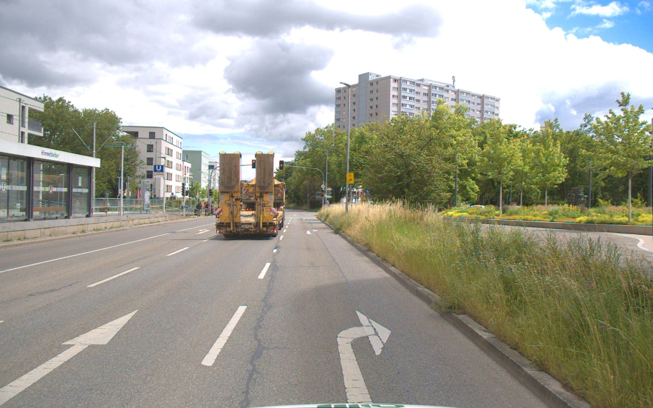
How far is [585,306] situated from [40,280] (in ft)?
32.9

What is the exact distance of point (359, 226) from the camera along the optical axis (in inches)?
818

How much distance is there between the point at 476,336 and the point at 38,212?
66.3ft

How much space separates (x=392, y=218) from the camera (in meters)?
17.0

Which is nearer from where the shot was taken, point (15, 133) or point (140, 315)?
point (140, 315)

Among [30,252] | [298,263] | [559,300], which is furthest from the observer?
[30,252]

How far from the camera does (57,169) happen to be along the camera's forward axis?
2304 centimetres

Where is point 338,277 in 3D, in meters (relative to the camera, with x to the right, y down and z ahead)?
(0.13, 1.52, 11.43)

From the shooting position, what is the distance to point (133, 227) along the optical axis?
32.5 m

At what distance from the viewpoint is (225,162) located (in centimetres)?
2236

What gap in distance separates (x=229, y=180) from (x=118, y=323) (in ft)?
51.5

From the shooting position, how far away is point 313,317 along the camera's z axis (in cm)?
743

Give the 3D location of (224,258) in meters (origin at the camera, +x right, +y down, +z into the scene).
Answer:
(-2.99, 1.53, 15.32)

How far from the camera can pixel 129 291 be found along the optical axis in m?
9.56

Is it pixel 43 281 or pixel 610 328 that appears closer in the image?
pixel 610 328

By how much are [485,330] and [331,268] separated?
7103 millimetres

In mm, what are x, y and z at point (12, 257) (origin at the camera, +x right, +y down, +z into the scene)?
(-9091, 1536, 15638)

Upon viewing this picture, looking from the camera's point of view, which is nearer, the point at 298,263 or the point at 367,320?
the point at 367,320

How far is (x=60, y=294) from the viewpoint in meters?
9.24

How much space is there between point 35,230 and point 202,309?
16091mm

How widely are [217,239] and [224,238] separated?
1010mm

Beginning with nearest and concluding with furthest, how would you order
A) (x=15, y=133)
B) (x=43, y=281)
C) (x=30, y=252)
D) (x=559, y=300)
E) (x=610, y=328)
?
1. (x=610, y=328)
2. (x=559, y=300)
3. (x=43, y=281)
4. (x=30, y=252)
5. (x=15, y=133)

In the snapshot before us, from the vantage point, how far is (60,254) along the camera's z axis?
1681 cm
